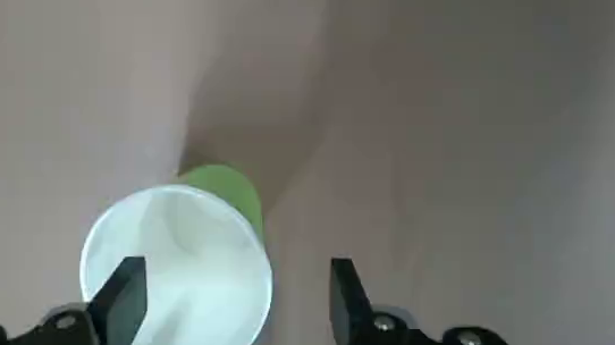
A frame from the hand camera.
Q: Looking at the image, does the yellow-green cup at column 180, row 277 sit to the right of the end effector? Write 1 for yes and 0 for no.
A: 0
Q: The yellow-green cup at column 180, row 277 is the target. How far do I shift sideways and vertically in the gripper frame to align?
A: left: 3.4 centimeters / down: 3.2 centimeters
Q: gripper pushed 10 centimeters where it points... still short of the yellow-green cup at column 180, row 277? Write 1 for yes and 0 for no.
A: 0
